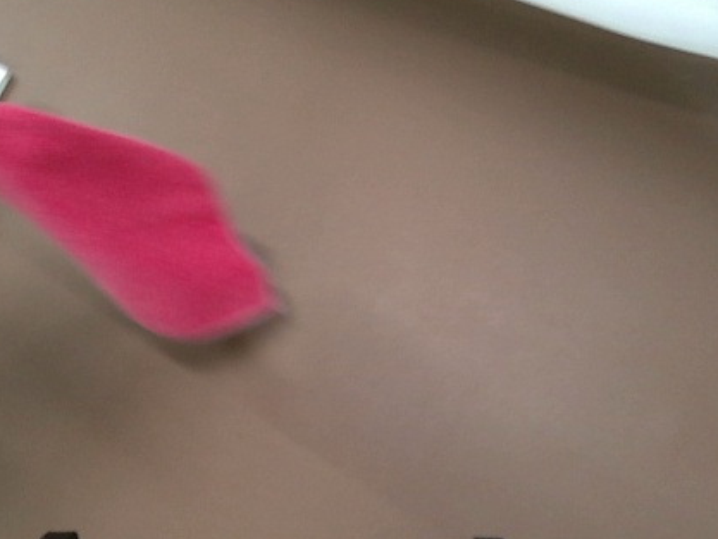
| depth of the spot at (371, 255) (cm) | 62.8 |
| depth of the spot at (687, 266) (cm) | 55.5 |
| depth of the spot at (558, 207) (cm) | 59.8 |
